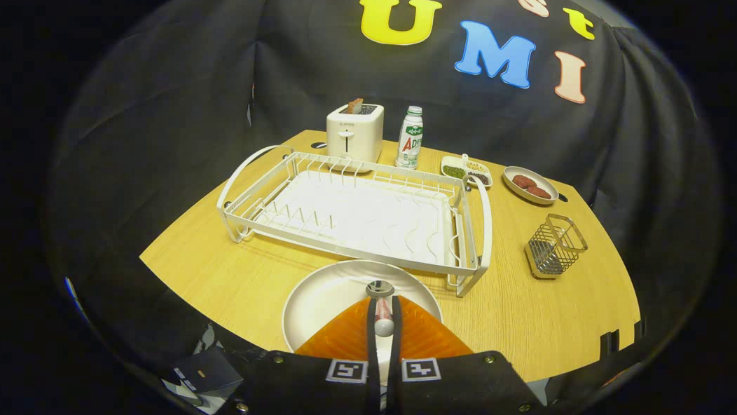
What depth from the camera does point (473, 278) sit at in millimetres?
251

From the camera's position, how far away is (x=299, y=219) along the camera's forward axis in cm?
41.3

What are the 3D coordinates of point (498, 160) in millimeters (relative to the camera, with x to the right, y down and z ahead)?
(546, -231, 844)

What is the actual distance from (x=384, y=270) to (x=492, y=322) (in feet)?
0.58

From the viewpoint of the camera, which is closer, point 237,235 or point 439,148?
point 237,235

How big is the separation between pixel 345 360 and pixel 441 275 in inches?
11.13

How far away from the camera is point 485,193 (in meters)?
0.28

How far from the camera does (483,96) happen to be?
0.71 metres

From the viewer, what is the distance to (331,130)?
49.5 centimetres

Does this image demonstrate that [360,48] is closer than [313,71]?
Yes

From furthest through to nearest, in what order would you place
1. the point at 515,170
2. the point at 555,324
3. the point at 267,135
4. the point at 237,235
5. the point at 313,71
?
the point at 267,135 > the point at 313,71 > the point at 515,170 > the point at 237,235 > the point at 555,324

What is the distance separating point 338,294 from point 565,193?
0.76 m

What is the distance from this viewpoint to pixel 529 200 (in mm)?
497

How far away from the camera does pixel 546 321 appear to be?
22.3 cm

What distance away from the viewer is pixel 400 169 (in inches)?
17.60

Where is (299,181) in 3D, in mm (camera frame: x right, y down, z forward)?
(-161, -68, 514)

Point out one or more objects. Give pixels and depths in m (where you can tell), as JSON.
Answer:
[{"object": "dish rack", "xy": [354, 212], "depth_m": 0.433}, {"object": "counter", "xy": [550, 313], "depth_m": 0.234}, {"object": "plate", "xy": [326, 298], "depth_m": 0.263}, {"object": "spoon", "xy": [382, 310]}]

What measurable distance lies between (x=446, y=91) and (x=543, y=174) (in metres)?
0.60
